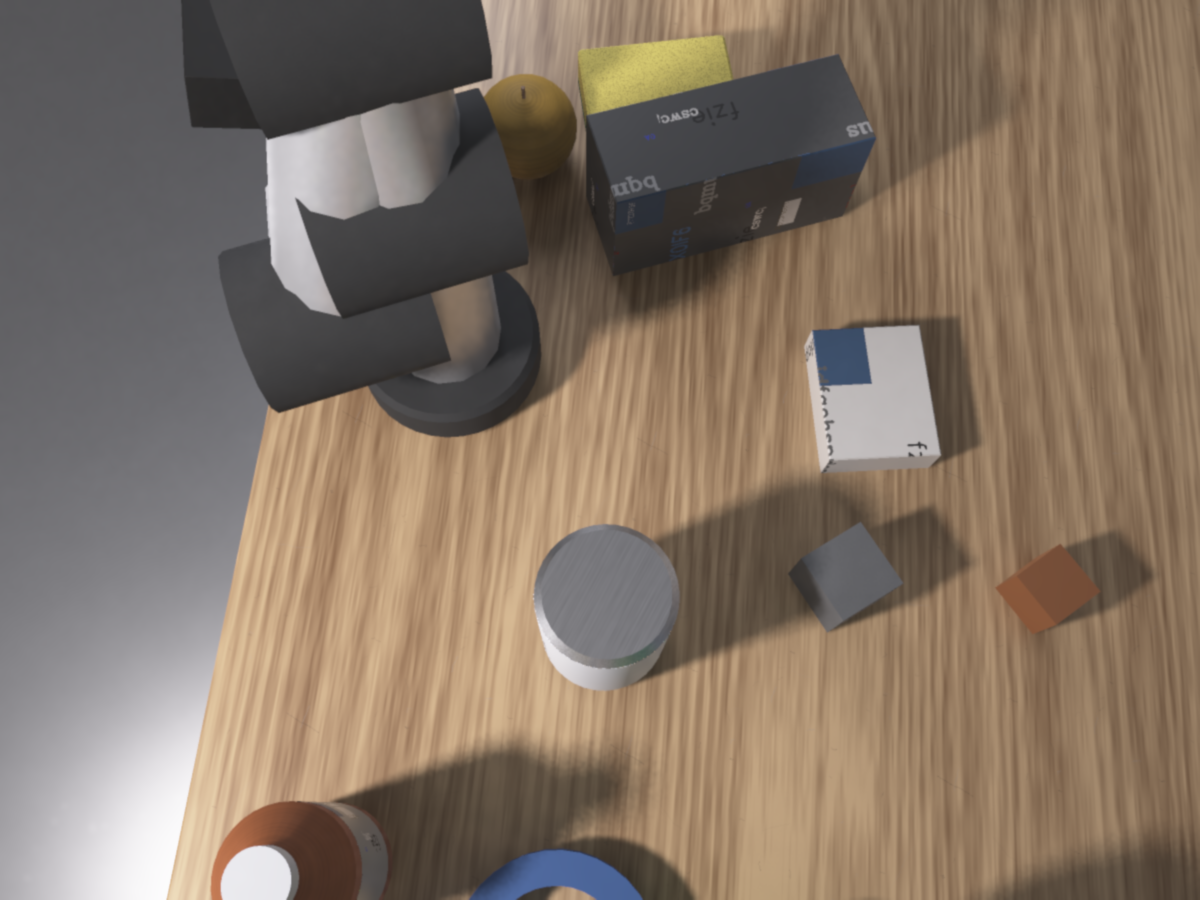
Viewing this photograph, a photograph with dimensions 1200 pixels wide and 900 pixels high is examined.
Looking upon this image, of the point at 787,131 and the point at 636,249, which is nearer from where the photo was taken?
the point at 787,131

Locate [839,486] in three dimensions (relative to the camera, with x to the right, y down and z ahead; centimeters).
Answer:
(15.1, 2.3, 66.8)

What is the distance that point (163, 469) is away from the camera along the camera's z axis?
144.6 centimetres

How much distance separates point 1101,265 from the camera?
72.1cm

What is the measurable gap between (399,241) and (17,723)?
115.4 centimetres

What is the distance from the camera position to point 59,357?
1.497m

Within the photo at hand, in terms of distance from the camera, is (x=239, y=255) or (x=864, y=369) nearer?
(x=239, y=255)

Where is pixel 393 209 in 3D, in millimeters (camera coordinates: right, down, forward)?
(-93, -108, 477)

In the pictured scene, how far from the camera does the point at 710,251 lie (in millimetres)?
721

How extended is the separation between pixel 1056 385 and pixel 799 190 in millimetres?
211

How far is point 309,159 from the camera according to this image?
45.0cm

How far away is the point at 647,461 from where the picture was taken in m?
0.672

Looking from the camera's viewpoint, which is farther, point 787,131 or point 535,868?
point 787,131

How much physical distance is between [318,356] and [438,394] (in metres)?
0.127

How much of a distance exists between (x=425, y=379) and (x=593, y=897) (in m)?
0.312

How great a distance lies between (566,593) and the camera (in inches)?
20.97

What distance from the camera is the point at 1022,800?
23.95 inches
